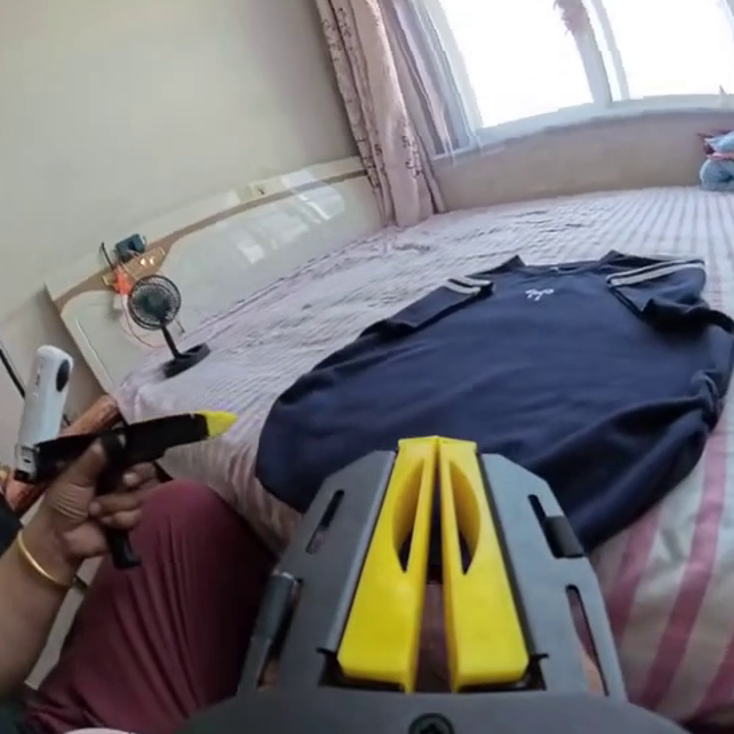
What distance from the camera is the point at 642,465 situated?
207 mm

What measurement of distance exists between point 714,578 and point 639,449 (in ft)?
0.365

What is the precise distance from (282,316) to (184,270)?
1053 mm

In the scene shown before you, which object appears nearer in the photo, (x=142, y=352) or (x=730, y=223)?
(x=730, y=223)

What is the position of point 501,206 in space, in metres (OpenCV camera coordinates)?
(0.879, -1.153, 2.422)

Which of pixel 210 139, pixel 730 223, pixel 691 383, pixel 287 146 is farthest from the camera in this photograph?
pixel 287 146

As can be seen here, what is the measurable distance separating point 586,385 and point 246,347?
46.36 inches

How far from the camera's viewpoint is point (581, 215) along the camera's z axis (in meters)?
1.342

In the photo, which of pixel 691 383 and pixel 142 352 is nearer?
pixel 691 383

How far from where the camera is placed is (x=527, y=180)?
239.4cm

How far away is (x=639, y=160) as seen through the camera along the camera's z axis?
1.786m

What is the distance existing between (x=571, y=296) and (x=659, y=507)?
50.4cm

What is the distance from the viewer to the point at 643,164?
5.832ft

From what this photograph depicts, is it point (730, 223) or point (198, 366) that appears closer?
point (730, 223)

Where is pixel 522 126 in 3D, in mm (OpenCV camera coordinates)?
(1015, -1798, 2318)

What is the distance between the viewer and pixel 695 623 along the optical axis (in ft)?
0.428

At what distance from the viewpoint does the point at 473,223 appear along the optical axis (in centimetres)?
200.0

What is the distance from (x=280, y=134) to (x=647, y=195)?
2.406 m

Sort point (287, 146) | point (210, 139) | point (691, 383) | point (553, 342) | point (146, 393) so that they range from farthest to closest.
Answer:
point (287, 146)
point (210, 139)
point (146, 393)
point (553, 342)
point (691, 383)

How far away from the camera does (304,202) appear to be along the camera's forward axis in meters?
2.645

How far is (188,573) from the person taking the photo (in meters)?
0.443

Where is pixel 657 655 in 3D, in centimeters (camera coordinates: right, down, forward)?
(18.3, 17.9, 14.0)

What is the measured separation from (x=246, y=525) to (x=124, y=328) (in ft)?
5.765
